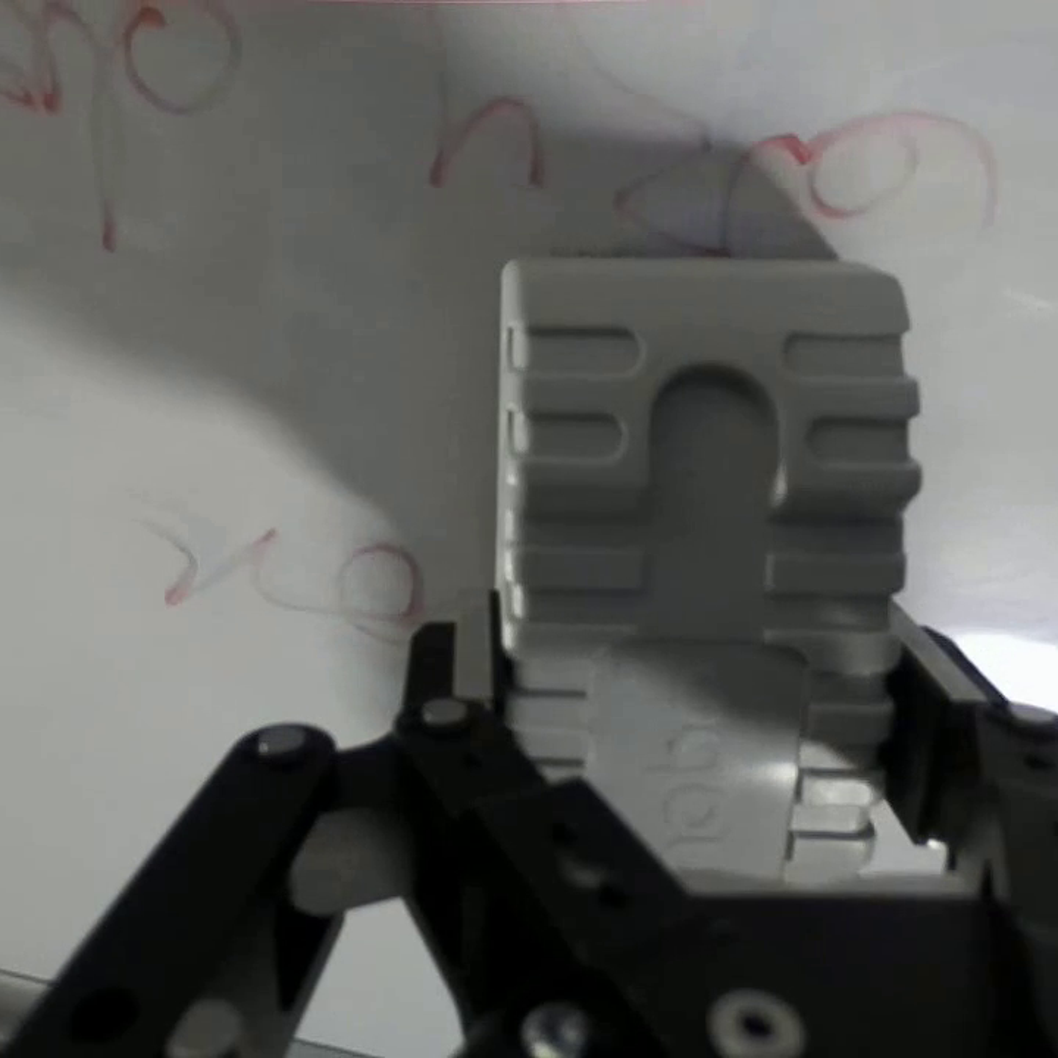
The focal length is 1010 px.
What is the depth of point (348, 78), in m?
0.177
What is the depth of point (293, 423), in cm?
19.9
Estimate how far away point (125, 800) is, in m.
0.234
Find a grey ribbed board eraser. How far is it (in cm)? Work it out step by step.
Pixel: (706, 387)
Edges: (497, 565), (904, 571)
Size in the image = √((904 − 497)² + (571 − 565)²) = 407 px
True size ≈ 5.7 cm
Depth = focal length × true size / size in the image = 1010 × 5.7 / 407 = 14.1 cm
